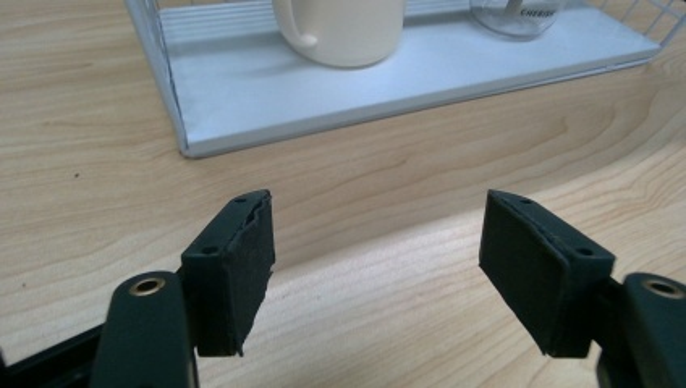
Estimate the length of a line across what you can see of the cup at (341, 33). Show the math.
Physical size ≈ 8.1 cm
Opposite edges: (282, 33), (400, 33)
Size in the image = 400 − 282 = 118 px
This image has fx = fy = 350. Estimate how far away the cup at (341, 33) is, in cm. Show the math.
Depth = focal length × physical size / size in the image = 350 × 8.1 / 118 = 24.0 cm
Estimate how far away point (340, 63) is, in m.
0.235
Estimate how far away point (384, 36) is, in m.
0.234
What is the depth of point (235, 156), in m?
0.203
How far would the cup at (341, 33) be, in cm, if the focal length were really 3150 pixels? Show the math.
Depth = focal length × physical size / size in the image = 3150 × 8.1 / 118 = 216.2 cm
